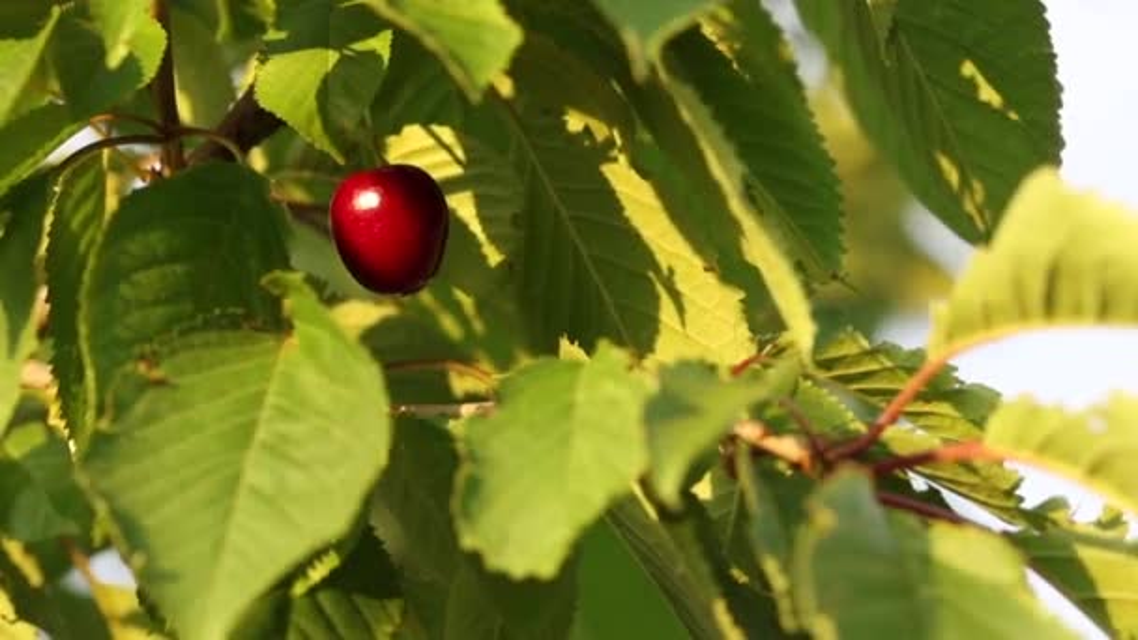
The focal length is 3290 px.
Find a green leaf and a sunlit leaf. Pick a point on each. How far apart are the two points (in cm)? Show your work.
Green leaf: pixel (732, 193), depth ≈ 50.0 cm
Sunlit leaf: pixel (549, 461), depth ≈ 46.6 cm
Gap across the image ≈ 4.8 cm
Depth gap = 50.0 − 46.6 = 3.4 cm
Distance = √(gap across the image² + depth gap²) = √(4.8² + 3.4²) = 5.9 cm
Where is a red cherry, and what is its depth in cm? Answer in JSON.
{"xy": [390, 227], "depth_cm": 60.8}
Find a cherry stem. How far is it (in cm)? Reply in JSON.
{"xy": [145, 141], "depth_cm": 61.9}
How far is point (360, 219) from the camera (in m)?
0.62
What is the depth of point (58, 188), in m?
0.62
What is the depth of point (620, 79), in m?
0.60
